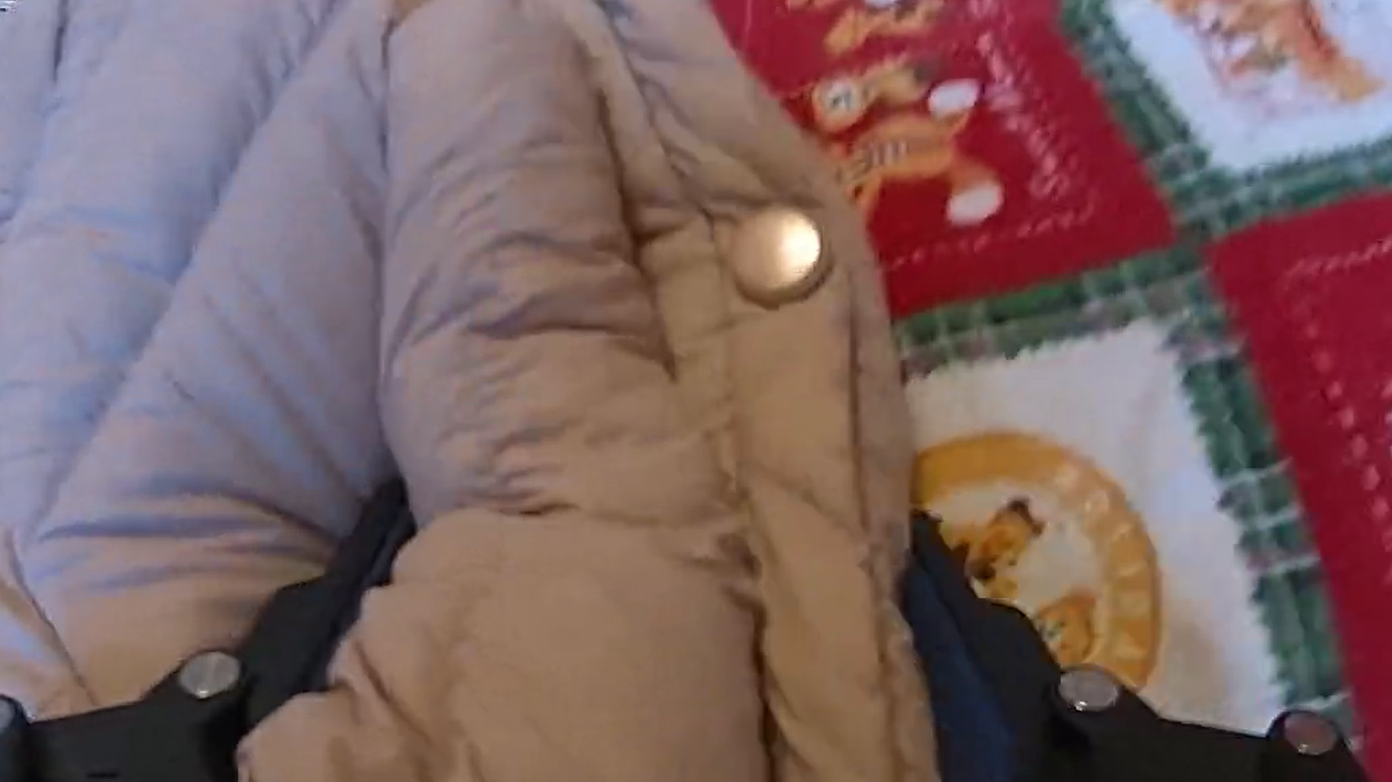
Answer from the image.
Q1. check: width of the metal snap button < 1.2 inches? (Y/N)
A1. Y

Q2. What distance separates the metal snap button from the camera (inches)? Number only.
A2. 4

